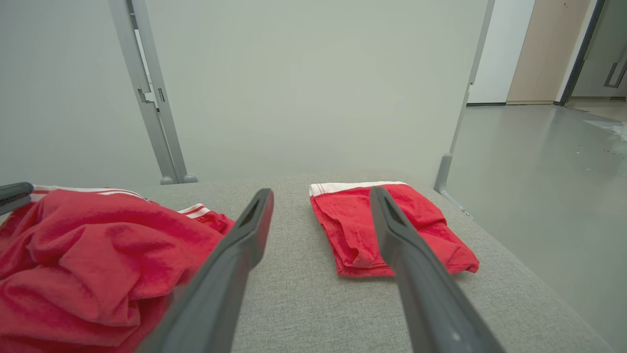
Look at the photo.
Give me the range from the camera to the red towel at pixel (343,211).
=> The red towel at pixel (343,211) sits about 30.9 cm away.
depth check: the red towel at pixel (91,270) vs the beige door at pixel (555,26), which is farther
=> the beige door
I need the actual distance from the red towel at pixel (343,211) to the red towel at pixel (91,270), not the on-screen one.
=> Around 24.2 cm, point to point.
